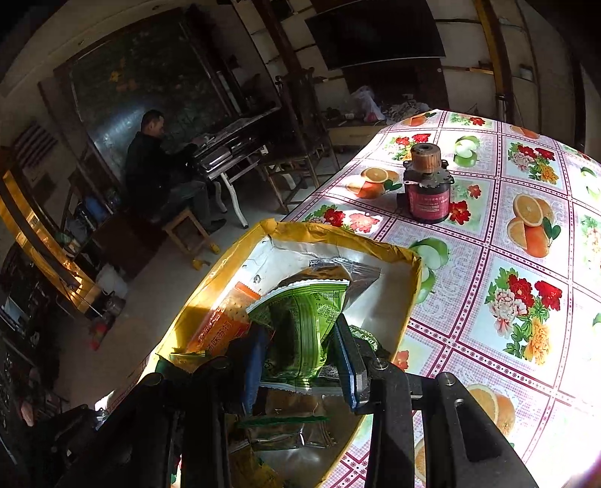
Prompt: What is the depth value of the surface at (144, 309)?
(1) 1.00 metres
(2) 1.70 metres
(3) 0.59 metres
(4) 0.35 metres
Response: (2)

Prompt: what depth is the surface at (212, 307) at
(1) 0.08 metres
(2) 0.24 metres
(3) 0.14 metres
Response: (2)

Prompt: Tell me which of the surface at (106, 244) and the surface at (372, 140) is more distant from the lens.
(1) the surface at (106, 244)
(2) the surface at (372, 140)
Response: (1)

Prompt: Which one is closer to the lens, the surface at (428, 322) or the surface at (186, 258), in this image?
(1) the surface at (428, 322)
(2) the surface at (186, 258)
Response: (1)

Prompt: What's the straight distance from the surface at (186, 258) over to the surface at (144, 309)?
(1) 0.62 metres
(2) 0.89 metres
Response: (1)

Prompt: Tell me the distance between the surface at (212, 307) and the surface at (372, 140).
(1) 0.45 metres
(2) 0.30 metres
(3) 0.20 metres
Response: (1)

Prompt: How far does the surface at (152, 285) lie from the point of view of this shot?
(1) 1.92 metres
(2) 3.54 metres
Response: (1)

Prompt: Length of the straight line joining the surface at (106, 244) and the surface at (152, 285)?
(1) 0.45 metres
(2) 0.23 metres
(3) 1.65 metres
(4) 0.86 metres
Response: (4)

